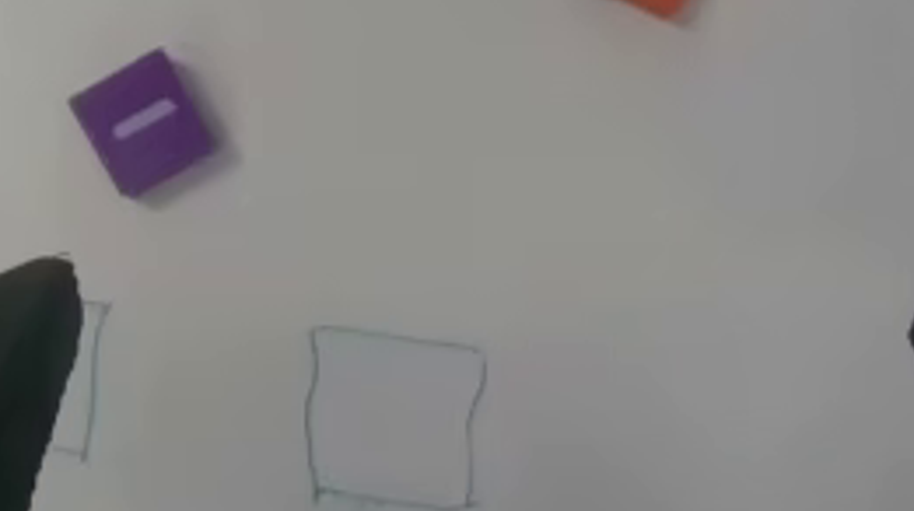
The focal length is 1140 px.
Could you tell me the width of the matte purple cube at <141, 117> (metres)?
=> Around 0.028 m
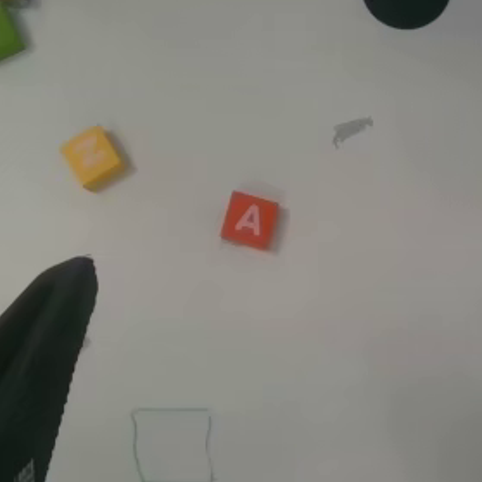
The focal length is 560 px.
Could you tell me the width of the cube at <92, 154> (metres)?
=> Around 0.029 m
